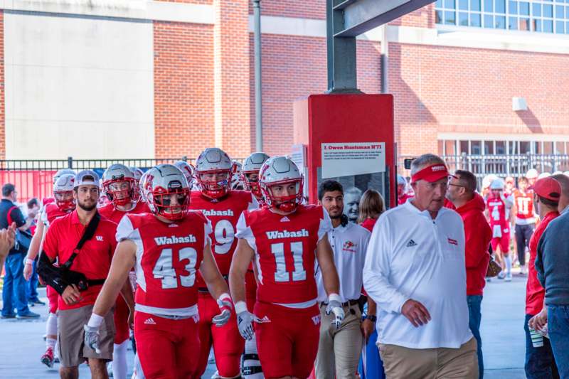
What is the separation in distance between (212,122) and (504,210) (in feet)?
47.4

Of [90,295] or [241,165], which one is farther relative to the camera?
[241,165]

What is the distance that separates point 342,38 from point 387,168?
5.81 ft

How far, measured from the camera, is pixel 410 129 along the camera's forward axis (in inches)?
1873

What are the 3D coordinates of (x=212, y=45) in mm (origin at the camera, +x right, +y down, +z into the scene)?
(-2045, -4070, 43219)

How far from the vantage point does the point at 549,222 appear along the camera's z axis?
34.8 feet

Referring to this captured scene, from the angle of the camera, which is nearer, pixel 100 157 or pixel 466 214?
pixel 466 214

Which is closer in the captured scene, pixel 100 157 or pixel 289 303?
pixel 289 303

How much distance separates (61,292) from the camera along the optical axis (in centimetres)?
1308

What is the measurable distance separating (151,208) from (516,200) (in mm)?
21079

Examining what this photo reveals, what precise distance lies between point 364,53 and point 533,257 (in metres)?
35.0

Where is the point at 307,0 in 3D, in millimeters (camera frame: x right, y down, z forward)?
(681, -5577, 44969)

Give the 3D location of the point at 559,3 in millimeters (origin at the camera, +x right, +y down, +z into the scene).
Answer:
(9449, -6381, 52437)

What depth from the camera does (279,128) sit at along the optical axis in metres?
44.6

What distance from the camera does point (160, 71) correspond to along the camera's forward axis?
4197 cm

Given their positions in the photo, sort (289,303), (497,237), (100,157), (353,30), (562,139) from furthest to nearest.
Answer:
1. (562,139)
2. (100,157)
3. (497,237)
4. (353,30)
5. (289,303)

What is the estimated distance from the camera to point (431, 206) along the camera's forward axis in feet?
32.5

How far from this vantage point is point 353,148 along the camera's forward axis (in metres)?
15.9

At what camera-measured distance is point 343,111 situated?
15.9m

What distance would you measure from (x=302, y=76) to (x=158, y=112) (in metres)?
5.34

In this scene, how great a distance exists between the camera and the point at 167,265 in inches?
420

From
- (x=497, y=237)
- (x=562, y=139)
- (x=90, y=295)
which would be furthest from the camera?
(x=562, y=139)

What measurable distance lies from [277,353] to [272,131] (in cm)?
3348
